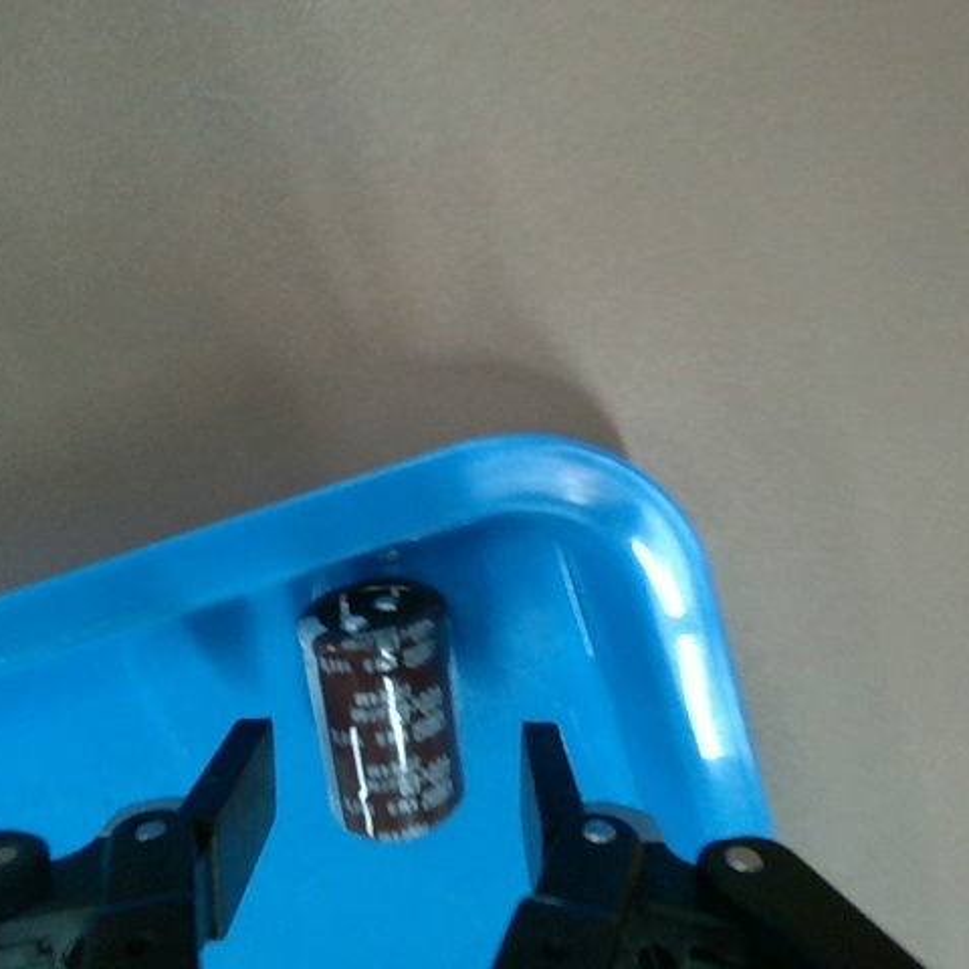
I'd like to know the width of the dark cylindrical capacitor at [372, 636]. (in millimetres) 27 mm.
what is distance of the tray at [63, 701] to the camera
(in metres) 0.181 m.
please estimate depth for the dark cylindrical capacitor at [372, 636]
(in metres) 0.150 m.
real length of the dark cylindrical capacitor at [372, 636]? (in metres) 0.053 m.
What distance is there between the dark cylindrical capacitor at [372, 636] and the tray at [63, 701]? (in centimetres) 8.4 cm.
